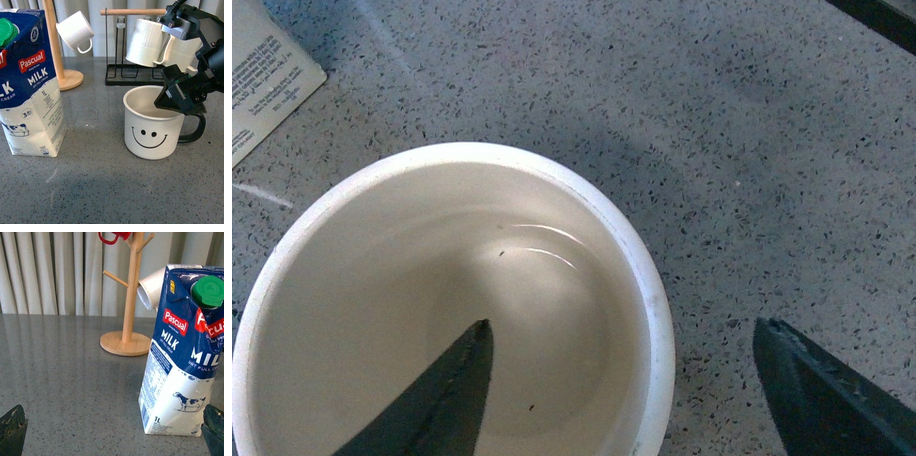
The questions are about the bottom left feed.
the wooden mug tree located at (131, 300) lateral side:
right
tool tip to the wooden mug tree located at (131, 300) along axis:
38.2 cm
